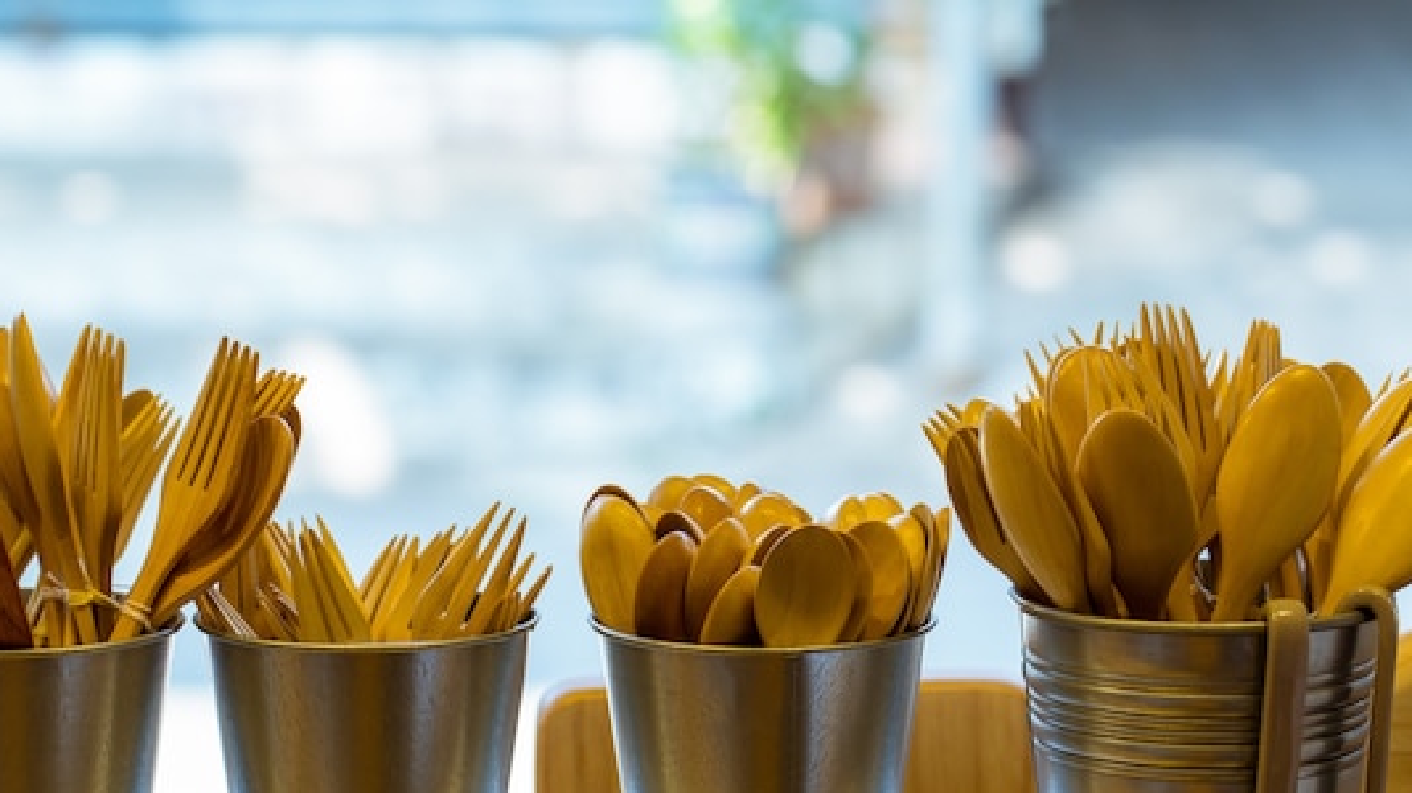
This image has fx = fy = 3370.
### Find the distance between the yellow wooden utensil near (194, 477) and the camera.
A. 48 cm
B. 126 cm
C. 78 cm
B

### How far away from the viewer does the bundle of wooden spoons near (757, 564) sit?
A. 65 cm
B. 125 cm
B

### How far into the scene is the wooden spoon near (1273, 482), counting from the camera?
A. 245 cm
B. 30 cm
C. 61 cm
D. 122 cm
D

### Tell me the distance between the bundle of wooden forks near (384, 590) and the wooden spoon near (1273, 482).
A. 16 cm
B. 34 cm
B

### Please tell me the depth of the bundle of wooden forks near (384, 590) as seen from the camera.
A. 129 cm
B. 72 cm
A

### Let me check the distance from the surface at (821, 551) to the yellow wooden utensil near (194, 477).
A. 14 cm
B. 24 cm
B

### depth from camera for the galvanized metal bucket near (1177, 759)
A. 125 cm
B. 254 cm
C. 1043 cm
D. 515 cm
A

